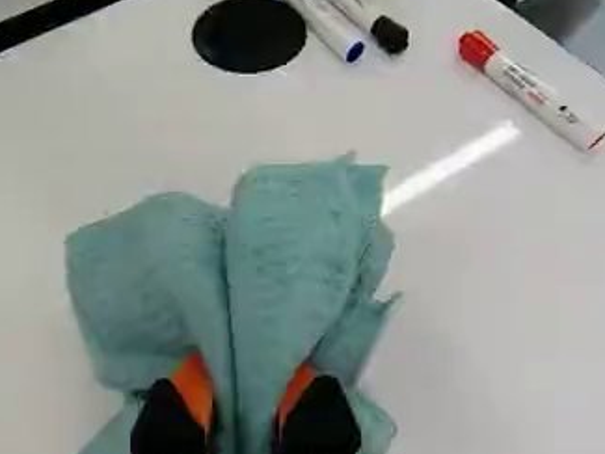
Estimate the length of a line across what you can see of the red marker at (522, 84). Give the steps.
True span ≈ 12.0 cm
Opposite edges: (463, 38), (597, 144)
Span in pixels = √((597 − 463)² + (144 − 38)²) = 171 px
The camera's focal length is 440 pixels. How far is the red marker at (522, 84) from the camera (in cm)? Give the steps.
Distance = focal length × true span / span in pixels = 440 × 12.0 / 171 = 30.9 cm
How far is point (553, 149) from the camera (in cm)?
30.0
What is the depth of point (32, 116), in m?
0.32
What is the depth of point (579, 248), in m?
0.27
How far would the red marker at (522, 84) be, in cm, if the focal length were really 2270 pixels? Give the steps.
Distance = focal length × true span / span in pixels = 2270 × 12.0 / 171 = 159.3 cm
